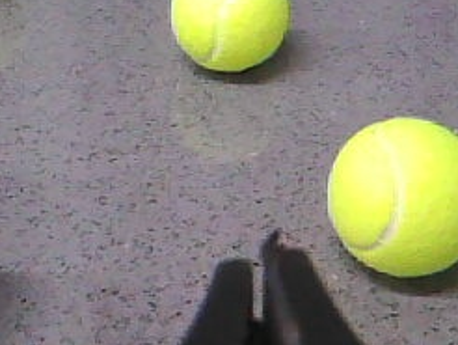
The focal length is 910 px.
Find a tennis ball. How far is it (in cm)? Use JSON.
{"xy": [408, 187], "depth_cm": 36.6}
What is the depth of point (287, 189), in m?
0.447
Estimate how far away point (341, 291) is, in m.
0.388
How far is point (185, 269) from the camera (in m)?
0.398
